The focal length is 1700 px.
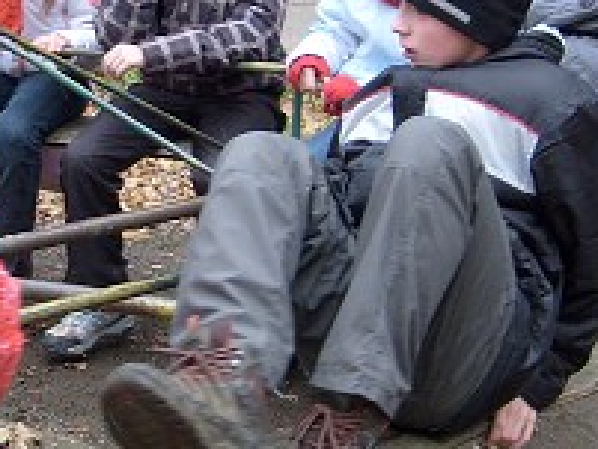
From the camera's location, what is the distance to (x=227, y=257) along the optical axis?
3042mm

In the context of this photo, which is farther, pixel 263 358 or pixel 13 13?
pixel 13 13

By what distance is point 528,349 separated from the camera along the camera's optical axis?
338 cm

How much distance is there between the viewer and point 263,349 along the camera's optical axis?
116 inches

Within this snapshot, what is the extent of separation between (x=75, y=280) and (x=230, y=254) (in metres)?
2.37

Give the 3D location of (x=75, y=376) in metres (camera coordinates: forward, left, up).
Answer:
(5.24, 0.69, -0.47)

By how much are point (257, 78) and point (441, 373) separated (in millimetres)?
2078

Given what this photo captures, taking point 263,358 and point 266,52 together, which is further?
point 266,52

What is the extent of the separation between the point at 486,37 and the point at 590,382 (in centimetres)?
77

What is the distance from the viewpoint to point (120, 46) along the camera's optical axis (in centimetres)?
497

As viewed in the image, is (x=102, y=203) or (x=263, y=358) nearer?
(x=263, y=358)

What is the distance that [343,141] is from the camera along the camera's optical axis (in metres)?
3.77

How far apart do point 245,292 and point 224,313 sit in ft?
0.20

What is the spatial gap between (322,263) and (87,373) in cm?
208

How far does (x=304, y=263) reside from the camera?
3348 millimetres

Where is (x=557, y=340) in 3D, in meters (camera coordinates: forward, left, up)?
(3.46, -0.51, -0.23)

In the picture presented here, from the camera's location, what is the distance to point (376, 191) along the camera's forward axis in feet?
10.4

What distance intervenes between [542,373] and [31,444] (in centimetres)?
176

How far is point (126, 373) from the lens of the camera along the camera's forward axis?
2594 mm

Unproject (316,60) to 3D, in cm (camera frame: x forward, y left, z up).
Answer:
(476, -5, 46)

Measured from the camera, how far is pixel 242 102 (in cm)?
514
